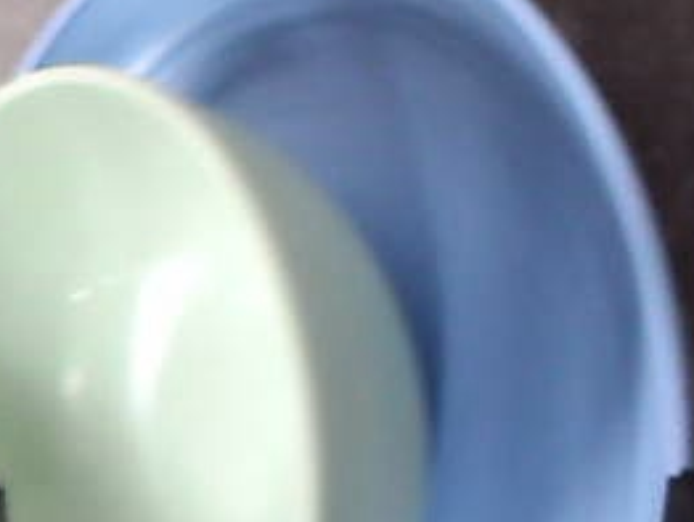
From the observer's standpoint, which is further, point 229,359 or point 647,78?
point 229,359

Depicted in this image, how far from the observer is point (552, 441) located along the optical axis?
199 mm

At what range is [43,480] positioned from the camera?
258 millimetres

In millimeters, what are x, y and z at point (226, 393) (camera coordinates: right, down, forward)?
(-25, 28, 248)

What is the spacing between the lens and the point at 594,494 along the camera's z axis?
19.3cm

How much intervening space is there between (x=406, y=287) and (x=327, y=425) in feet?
0.188

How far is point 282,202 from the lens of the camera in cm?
18.7

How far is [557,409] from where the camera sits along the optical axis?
7.80 inches

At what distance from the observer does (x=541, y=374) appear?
0.200 metres

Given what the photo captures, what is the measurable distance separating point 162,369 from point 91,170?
48mm

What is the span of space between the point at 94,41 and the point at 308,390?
0.128 metres

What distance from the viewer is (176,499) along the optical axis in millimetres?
253

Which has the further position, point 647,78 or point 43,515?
point 43,515

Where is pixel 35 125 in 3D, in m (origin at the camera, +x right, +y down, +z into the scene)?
(-0.059, -0.026, 0.226)

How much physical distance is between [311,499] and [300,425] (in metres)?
0.010

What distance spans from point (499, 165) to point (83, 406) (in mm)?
112

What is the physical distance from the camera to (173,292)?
0.257 meters

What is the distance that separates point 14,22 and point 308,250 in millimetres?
176

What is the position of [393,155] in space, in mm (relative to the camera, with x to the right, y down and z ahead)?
(9, -20, 224)

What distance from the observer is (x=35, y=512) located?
255 mm
